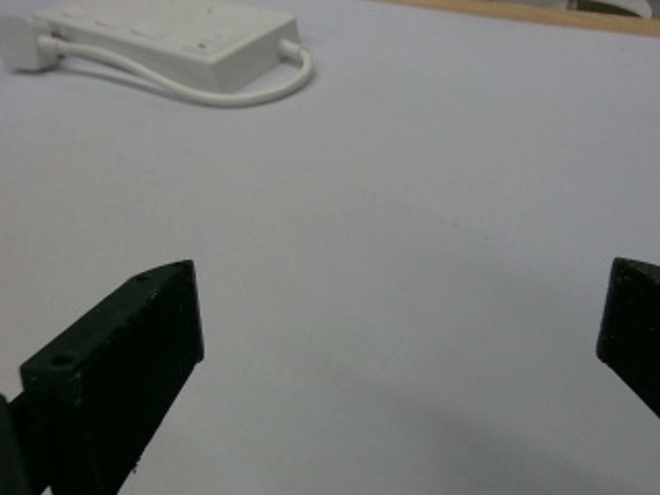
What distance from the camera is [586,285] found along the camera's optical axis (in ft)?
0.533

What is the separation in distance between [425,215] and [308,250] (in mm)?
55

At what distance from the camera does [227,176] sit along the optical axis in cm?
23.5

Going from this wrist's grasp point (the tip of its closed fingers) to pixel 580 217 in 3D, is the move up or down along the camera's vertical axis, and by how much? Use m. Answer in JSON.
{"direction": "up", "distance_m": 0.019}

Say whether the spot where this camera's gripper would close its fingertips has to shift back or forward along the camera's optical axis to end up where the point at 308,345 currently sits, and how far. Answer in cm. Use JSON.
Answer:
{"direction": "forward", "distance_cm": 4.8}

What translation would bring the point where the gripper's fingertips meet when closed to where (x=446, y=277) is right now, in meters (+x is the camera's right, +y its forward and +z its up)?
(0.029, 0.061, -0.005)

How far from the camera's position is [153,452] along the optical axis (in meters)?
0.140

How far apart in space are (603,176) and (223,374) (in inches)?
7.43

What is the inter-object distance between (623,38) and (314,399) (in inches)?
13.05

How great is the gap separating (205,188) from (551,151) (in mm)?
177

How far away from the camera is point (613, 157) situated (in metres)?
0.212

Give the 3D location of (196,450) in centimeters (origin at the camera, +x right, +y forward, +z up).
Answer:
(-4.0, 13.9, -6.2)

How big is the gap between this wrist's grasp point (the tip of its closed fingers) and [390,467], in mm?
60

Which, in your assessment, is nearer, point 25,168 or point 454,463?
point 454,463

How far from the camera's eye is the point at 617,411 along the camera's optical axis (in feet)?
0.427

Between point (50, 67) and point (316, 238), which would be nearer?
point (316, 238)

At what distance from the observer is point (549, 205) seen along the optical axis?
194 millimetres

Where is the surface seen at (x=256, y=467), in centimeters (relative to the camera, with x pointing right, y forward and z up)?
(-2.1, 13.3, -6.5)

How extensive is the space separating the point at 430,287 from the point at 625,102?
18.1 centimetres

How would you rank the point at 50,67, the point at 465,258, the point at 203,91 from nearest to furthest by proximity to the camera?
1. the point at 465,258
2. the point at 203,91
3. the point at 50,67

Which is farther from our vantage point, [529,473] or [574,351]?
[574,351]

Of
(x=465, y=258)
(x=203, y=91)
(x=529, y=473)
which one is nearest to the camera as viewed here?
(x=529, y=473)

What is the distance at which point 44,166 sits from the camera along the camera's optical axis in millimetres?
261

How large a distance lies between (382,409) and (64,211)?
18.5 centimetres

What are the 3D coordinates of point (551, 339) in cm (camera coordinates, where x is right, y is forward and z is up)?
(7.6, 14.9, -3.2)

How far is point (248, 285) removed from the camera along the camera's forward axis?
7.16 inches

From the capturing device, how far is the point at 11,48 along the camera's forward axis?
34.7 cm
